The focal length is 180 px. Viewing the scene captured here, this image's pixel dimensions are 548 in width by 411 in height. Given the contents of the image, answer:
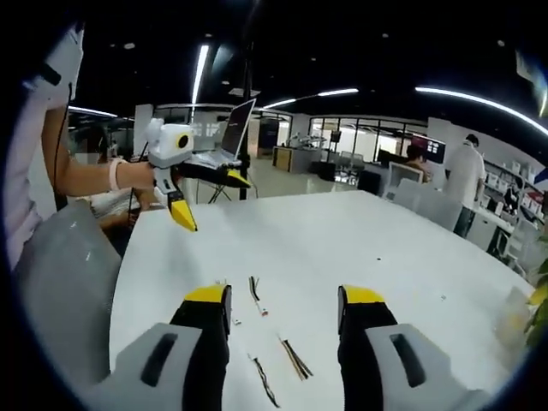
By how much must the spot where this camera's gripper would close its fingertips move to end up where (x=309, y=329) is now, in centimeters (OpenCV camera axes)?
(3.4, 12.6, 10.3)

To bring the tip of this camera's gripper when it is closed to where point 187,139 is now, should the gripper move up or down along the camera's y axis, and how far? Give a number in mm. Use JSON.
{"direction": "up", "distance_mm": 175}

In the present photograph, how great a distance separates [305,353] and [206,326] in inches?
8.02

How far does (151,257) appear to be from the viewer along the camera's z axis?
326mm

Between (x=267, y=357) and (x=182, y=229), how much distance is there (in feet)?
1.305

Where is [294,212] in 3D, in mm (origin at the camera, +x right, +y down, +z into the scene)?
(52, 11, 648)

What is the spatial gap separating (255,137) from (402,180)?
16.968 ft

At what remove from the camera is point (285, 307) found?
26.9cm

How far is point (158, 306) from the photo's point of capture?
0.220 m

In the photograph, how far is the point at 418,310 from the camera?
24.2 cm

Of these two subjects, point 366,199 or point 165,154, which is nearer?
point 165,154

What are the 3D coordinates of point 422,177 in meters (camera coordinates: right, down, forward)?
(1.673, -0.375, 1.626)

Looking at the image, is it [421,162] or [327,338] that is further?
[421,162]

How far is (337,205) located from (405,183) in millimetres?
573

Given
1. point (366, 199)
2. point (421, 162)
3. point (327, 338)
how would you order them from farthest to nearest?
point (421, 162), point (366, 199), point (327, 338)

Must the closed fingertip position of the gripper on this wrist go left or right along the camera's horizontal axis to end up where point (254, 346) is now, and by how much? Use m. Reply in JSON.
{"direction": "left", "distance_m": 0.045}

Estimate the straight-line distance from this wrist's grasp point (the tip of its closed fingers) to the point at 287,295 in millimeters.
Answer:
194

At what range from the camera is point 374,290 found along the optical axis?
309 millimetres

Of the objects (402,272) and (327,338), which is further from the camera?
(402,272)

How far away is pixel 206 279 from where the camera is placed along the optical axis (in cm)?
30.5

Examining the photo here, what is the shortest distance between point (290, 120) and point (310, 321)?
6059mm

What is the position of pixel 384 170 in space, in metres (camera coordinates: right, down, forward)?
(2.549, -0.941, 3.819)

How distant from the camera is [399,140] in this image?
4.348 metres

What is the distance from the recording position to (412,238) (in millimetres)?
533

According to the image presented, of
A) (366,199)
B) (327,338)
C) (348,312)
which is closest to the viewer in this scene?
(348,312)

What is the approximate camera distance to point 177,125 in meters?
0.246

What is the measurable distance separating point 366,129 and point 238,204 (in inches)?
225.04
